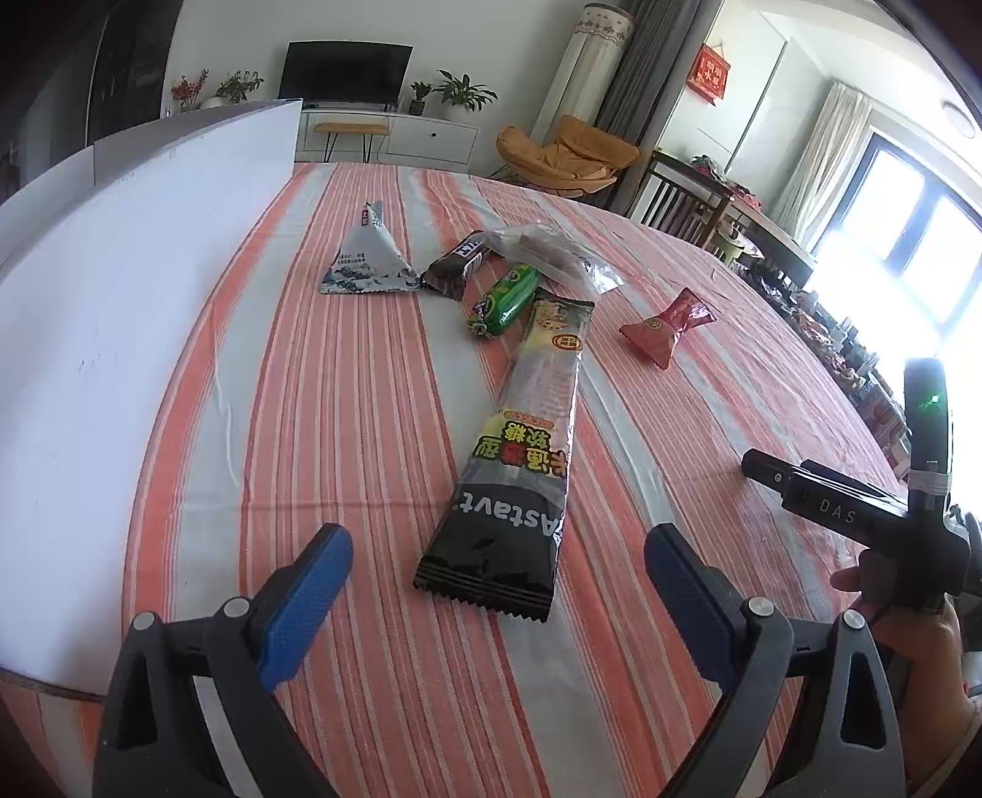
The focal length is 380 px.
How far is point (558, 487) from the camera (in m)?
0.136
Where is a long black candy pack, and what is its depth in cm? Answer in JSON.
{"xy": [522, 442], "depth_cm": 14.7}
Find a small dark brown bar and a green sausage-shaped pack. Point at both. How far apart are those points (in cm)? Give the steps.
Small dark brown bar: pixel (455, 264), depth ≈ 22.0 cm
Green sausage-shaped pack: pixel (504, 298), depth ≈ 20.2 cm
Gap in the image plane ≈ 4.2 cm
Depth gap = 22.0 − 20.2 = 1.8 cm
Distance = √(gap in the image plane² + depth gap²) = √(4.2² + 1.8²) = 4.6 cm
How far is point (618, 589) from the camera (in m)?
0.131
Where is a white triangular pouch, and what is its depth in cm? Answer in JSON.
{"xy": [366, 264], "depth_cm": 19.7}
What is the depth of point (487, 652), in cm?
10.4
